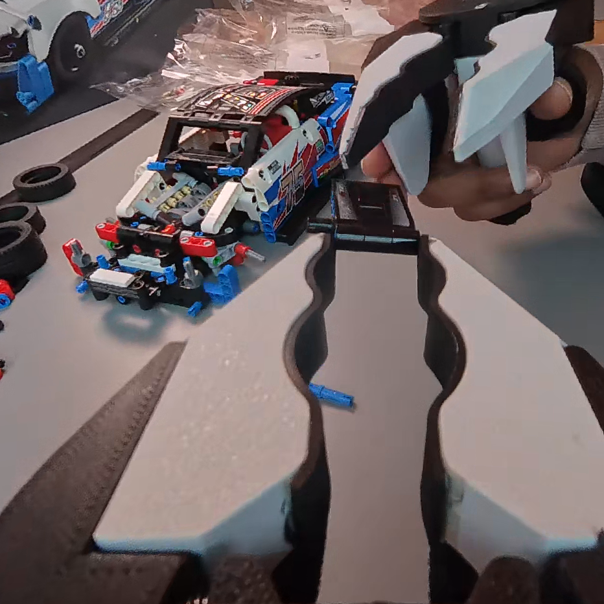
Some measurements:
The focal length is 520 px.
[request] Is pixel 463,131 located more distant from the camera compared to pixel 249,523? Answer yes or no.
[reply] Yes.
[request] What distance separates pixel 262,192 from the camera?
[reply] 0.333 metres.
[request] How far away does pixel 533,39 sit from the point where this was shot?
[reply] 0.182 metres.
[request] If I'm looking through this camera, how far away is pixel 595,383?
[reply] 0.080 metres.
